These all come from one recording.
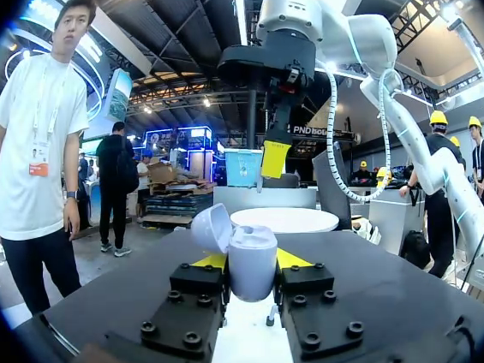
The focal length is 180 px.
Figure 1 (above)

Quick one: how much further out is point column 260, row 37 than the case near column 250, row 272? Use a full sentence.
Taking the case near column 250, row 272 as the reference, point column 260, row 37 is farther away by 10 centimeters.

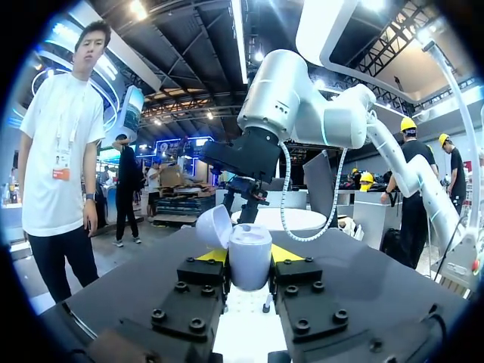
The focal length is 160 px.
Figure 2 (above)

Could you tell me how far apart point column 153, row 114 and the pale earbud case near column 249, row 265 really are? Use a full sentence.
The distance from point column 153, row 114 to the pale earbud case near column 249, row 265 is 706 centimeters.

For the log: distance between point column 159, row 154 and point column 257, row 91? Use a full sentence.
The 3D distance between point column 159, row 154 and point column 257, row 91 comes to 644 centimeters.

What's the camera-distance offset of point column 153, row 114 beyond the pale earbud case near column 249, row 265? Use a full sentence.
Compared with the pale earbud case near column 249, row 265, point column 153, row 114 is farther from the lens by 511 centimeters.

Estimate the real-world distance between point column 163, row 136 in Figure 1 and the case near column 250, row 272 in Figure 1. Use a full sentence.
A straight line from point column 163, row 136 in Figure 1 to the case near column 250, row 272 in Figure 1 would be 648 centimeters long.

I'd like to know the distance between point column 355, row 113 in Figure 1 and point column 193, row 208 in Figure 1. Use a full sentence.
The distance separating point column 355, row 113 in Figure 1 and point column 193, row 208 in Figure 1 is roughly 624 centimeters.

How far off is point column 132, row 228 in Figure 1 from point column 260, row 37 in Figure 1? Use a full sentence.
Point column 260, row 37 in Figure 1 and point column 132, row 228 in Figure 1 are 347 centimeters apart.

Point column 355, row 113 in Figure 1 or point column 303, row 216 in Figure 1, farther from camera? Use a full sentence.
Between point column 355, row 113 in Figure 1 and point column 303, row 216 in Figure 1, the object deeper in the scene is point column 355, row 113 in Figure 1.

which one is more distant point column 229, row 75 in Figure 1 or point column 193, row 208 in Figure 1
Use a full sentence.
Between point column 229, row 75 in Figure 1 and point column 193, row 208 in Figure 1, the greater distance from the camera belongs to point column 193, row 208 in Figure 1.

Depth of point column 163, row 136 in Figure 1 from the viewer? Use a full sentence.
The depth of point column 163, row 136 in Figure 1 is 573 centimeters.

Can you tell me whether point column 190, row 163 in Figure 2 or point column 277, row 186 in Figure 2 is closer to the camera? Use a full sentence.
Between point column 190, row 163 in Figure 2 and point column 277, row 186 in Figure 2, the lens is nearest to point column 277, row 186 in Figure 2.

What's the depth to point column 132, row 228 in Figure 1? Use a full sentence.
The range from the camera to point column 132, row 228 in Figure 1 is 281 centimeters.

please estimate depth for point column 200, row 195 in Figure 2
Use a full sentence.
The range from the camera to point column 200, row 195 in Figure 2 is 310 centimeters.

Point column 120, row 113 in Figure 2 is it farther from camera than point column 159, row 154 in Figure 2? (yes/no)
No

